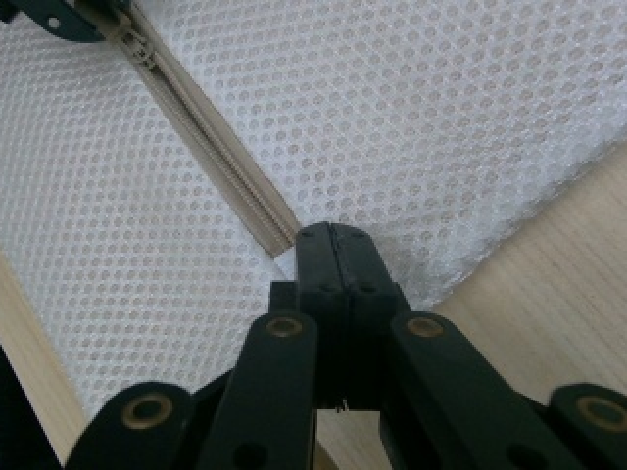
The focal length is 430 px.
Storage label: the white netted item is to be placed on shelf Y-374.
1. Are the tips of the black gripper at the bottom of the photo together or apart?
The tips of the black gripper are together.
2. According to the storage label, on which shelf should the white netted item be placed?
Shelf Y-374
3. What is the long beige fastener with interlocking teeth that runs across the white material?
Zipper
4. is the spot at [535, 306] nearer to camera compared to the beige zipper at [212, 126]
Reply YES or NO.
YES
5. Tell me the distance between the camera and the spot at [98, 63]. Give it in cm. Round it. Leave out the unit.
14
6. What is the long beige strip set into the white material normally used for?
Fastening and unfastening an opening
